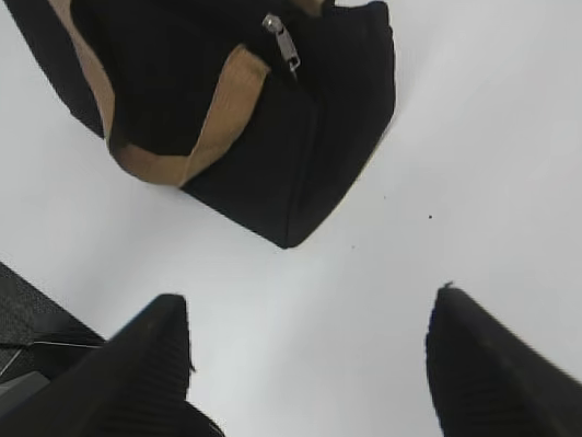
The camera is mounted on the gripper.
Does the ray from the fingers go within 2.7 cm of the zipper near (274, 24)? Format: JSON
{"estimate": false}
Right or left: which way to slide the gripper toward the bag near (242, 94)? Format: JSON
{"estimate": "left"}
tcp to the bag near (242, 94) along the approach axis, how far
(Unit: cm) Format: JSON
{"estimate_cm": 21.4}
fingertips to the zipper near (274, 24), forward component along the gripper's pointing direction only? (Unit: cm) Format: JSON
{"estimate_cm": 21.5}
